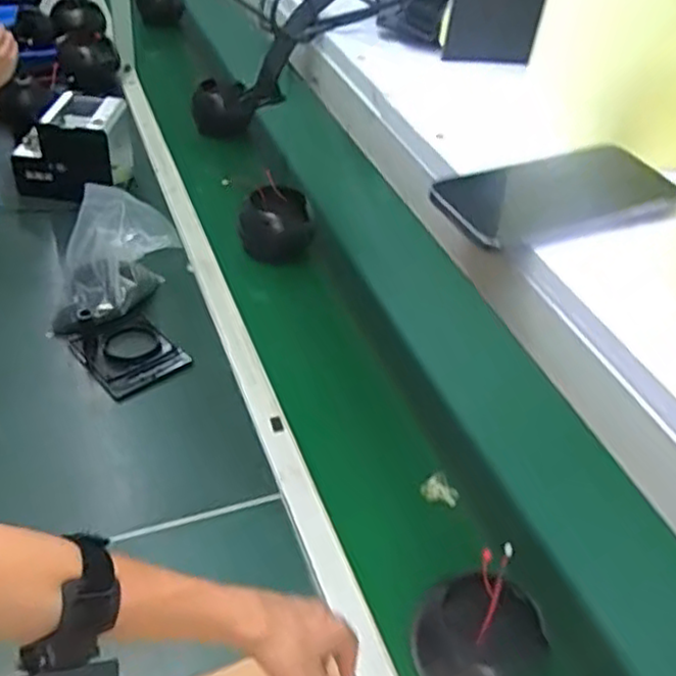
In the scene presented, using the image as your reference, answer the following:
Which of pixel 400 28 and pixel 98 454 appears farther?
pixel 98 454

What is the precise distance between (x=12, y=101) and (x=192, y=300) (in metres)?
0.575

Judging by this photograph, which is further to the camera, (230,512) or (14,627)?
(230,512)

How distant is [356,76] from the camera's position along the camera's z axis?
58.1 centimetres

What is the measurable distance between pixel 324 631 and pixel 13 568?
0.244 metres

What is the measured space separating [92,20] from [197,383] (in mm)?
1254

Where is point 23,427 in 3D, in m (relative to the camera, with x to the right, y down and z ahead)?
(-0.421, 0.120, 0.962)

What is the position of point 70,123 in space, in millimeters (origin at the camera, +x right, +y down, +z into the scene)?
(-469, -377, 1259)

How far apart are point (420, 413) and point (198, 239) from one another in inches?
18.90

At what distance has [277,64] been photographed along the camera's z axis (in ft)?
2.119

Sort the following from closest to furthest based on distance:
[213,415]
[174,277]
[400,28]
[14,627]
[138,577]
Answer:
[14,627] < [138,577] < [400,28] < [213,415] < [174,277]

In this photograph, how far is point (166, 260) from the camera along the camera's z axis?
1177mm

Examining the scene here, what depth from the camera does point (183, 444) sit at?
0.877m

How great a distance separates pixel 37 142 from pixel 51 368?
455 mm

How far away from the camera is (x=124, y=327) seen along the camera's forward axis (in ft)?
3.394

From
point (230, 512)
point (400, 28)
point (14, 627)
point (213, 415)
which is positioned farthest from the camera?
point (213, 415)

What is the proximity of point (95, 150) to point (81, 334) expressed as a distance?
0.369 meters

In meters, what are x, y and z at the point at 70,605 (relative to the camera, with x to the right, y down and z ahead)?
(-0.154, 0.154, 0.415)

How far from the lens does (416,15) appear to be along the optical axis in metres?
0.595

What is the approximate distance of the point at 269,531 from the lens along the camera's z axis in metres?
0.823

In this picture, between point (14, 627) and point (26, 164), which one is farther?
point (26, 164)

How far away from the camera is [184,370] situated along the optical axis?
3.246ft

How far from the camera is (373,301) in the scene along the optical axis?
3.806ft
